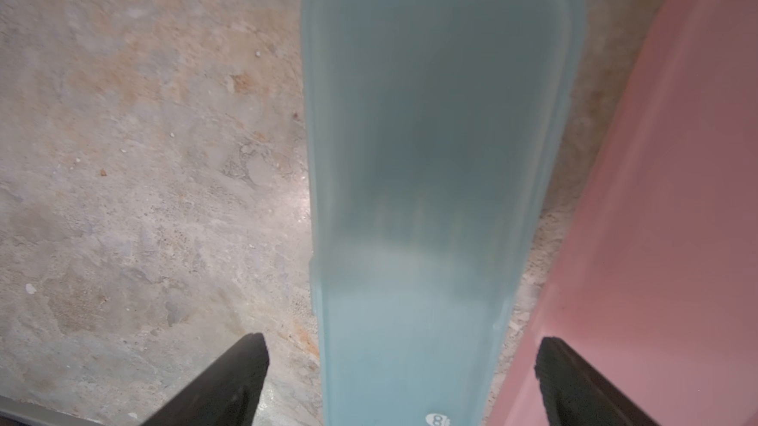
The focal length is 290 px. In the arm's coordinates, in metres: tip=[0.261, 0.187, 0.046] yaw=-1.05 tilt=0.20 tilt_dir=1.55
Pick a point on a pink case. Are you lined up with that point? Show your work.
Pink case: at (683, 294)
Going straight down, the gripper lands at: (416, 278)
Offset right in the image ≈ 0.096 m
Offset up in the image ≈ 0.011 m (measured in the arm's xy plane; from this camera angle, the point appears below the landing spot)
Image right, in the arm's axes = (cos(yaw), sin(yaw)) = (cos(-1.05), sin(-1.05)) = (0.498, -0.867)
Image up, in the arm's axes = (-sin(yaw), cos(yaw)) = (0.867, 0.498)
Move = offset right × image right + offset up × image up = 0.096 × (0.498, -0.867) + 0.011 × (0.867, 0.498) = (0.057, -0.078) m
Goal = tip + move = (0.261, 0.187) + (0.057, -0.078) = (0.318, 0.109) m
Length of the move = √(0.057² + (-0.078)²) = 0.097 m
Lined up (within 0.02 m)? 0.097 ≥ 0.02, so no
